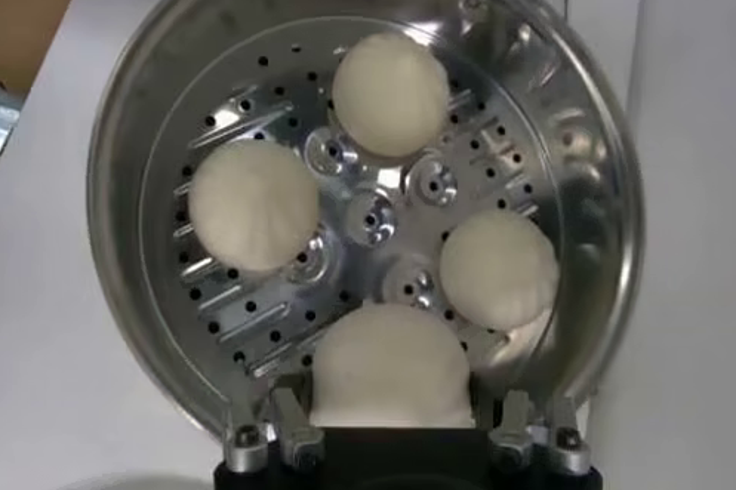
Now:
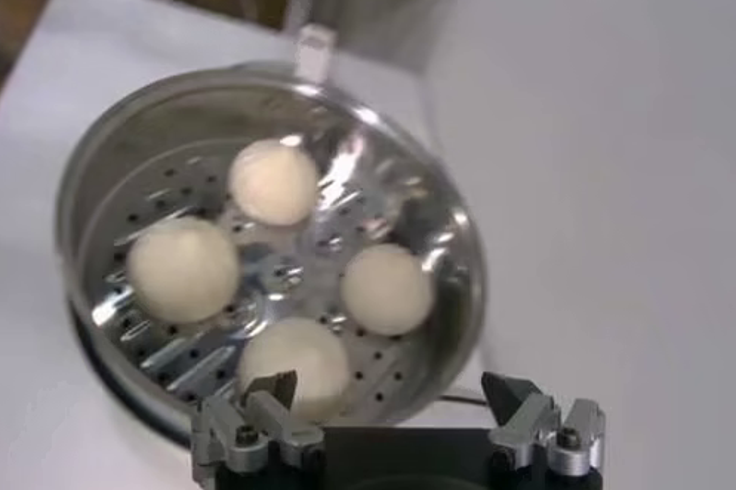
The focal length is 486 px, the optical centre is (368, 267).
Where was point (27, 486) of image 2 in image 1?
[81, 376]
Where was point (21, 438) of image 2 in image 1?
[79, 330]
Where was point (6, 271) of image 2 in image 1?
[74, 151]
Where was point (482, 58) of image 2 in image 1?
out of view
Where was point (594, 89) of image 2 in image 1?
out of view
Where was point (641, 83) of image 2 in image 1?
out of view
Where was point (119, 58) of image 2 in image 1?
out of view
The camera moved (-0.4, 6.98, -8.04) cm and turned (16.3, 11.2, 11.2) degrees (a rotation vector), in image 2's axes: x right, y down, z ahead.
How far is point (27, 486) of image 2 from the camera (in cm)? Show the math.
Match in image 1: (81, 376)
Lens distortion: small
Without the rotation = (81, 376) rotated by (-16.3, -11.2, -11.2) degrees = (-71, 656)
Shift in y = 656 - 486 = 170 px
Pixels from centre = 656 - 267 = 389 px
Depth = (focal length * move down - pixels from centre * move ahead) / shift = (486 * 6.98 - 389 * (-8.04)) / 170 = (3392.28 - (-3127.56)) / 170 = 6519.84 / 170 = 38.4 cm
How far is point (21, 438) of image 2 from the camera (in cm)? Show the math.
Match in image 1: (79, 330)
Lens distortion: small
Without the rotation = (79, 330) rotated by (-16.3, -11.2, -11.2) degrees = (-73, 589)
Shift in y = 589 - 438 = 151 px
Pixels from centre = 589 - 267 = 322 px
Depth = (focal length * move down - pixels from centre * move ahead) / shift = (486 * 6.98 - 322 * (-8.04)) / 151 = (3392.28 - (-2588.88)) / 151 = 5981.16 / 151 = 39.6 cm
